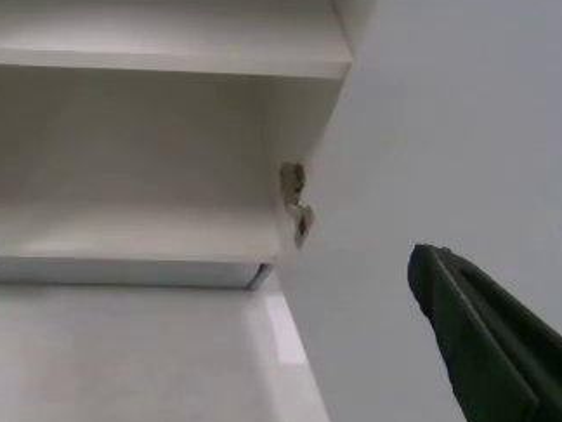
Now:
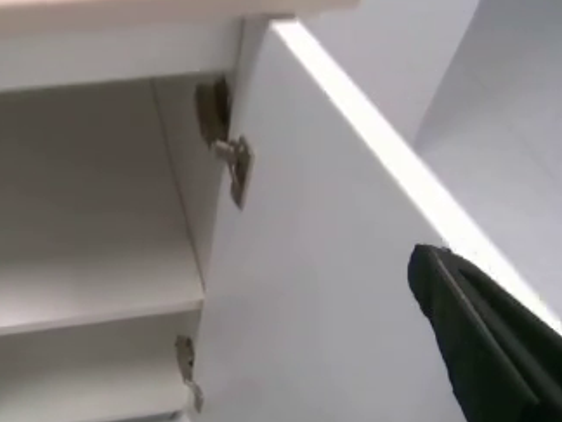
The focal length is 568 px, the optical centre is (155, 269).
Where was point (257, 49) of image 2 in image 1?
out of view
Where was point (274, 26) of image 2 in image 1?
out of view
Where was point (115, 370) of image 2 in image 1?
[199, 213]
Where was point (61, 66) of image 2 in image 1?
out of view
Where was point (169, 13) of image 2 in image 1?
out of view
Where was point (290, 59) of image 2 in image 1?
out of view
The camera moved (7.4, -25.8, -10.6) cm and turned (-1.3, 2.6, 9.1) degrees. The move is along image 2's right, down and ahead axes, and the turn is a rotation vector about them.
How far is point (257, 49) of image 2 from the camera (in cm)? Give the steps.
In image 1: out of view, so can't triangulate
Depth ≈ 36.6 cm
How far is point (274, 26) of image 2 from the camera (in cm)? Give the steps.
In image 1: out of view, so can't triangulate
Depth ≈ 34.2 cm
